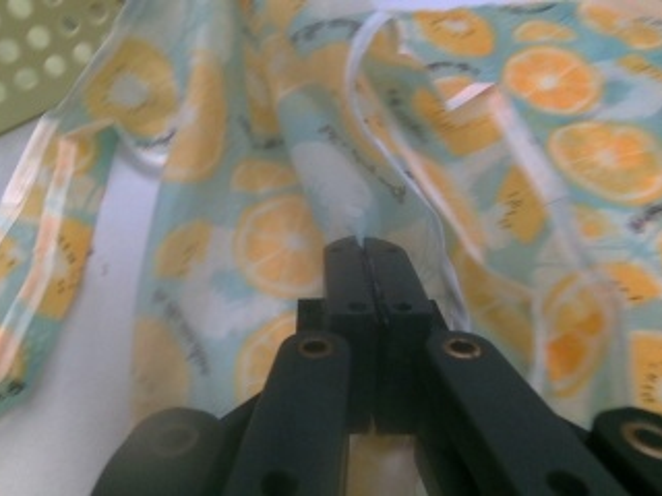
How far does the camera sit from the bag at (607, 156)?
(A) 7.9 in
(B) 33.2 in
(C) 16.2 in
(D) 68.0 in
A
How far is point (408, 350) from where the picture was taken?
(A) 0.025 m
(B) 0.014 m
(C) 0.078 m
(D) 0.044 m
C
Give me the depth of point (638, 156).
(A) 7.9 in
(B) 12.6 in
A
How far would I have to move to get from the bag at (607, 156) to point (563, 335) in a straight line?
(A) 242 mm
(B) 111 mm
B
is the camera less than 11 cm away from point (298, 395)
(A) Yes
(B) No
A
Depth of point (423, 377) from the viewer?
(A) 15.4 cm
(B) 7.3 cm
B
